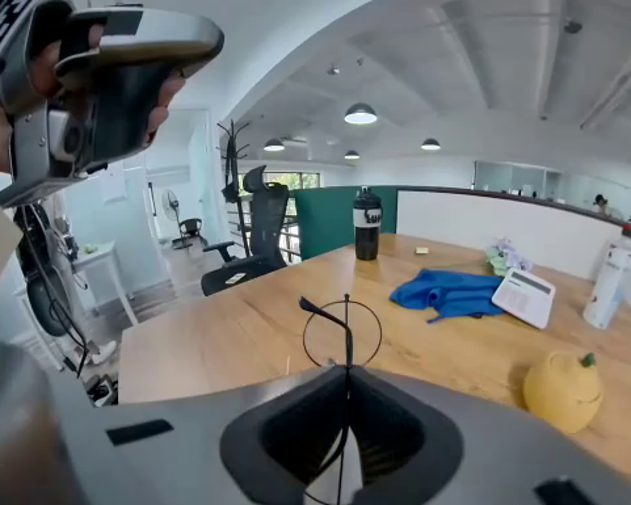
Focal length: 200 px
Euclidean the surface at (302,133)–the surface at (284,189) = 522.3cm
depth offset the surface at (407,239) relative to the blue cloth @ (446,290) = 45.3cm
depth at the surface at (206,131) = 257.7cm
the tape measure @ (527,426) camera range = No tape measure in this image
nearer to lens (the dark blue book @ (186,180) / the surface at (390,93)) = No dark blue book in this image
wooden table position in the image = (228,335)
